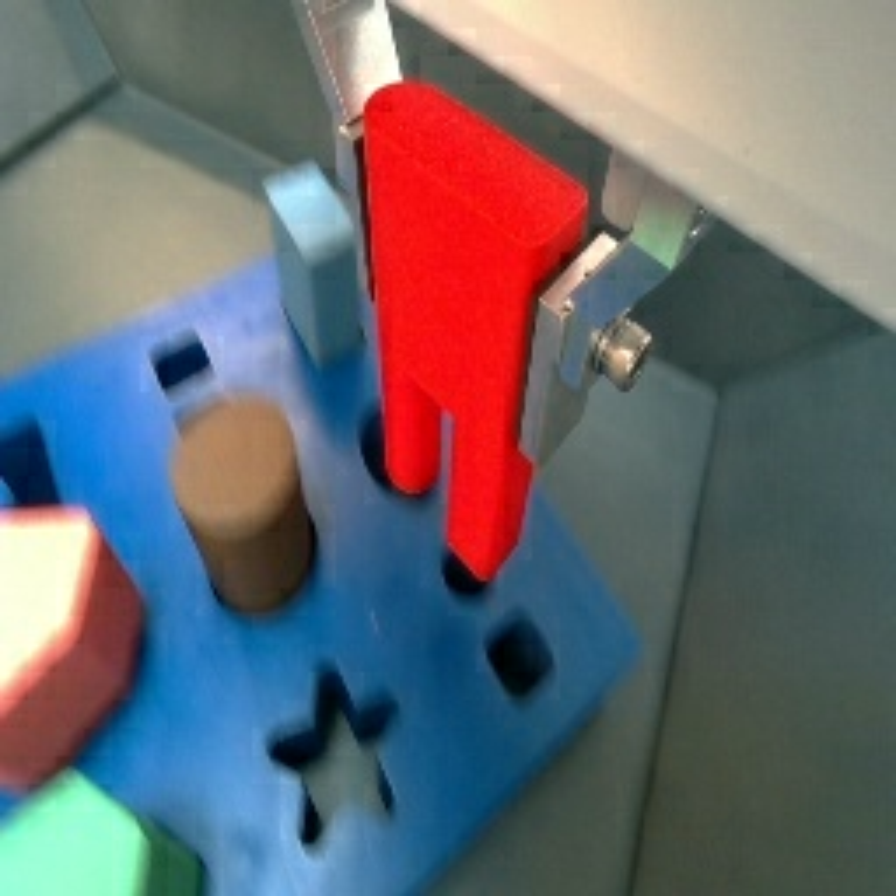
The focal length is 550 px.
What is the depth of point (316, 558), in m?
0.22
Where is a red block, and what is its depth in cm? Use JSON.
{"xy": [467, 225], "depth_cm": 10.9}
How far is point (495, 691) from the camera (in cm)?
20.2
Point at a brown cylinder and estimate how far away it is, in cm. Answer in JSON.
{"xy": [236, 463], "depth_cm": 17.7}
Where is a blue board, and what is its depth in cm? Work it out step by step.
Position in the image: (481, 691)
Endpoints: (41, 369), (495, 810)
Span in the image = √((495 - 41)² + (810 - 369)²) = 633 px
Actual span ≈ 24.2 cm
Distance from the camera = focal length × actual span / span in the image = 550 × 24.2 / 633 = 21.0 cm
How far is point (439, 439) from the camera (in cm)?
17.4
